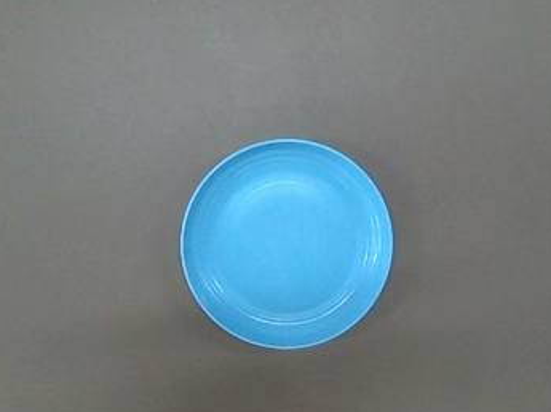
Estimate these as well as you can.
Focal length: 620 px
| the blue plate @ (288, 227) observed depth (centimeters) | 59.2 |
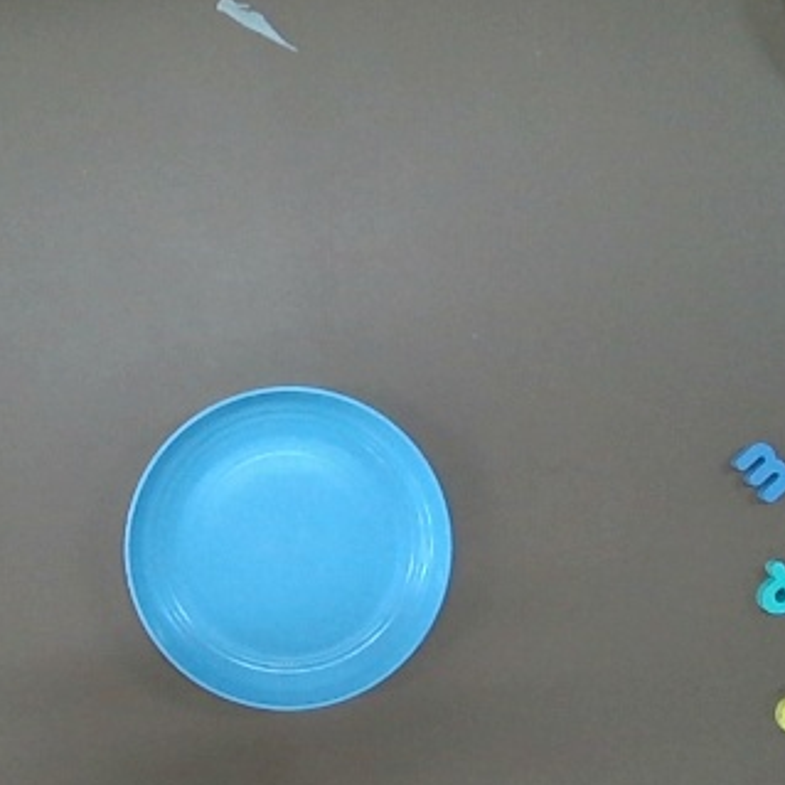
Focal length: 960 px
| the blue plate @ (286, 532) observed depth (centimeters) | 59.2 |
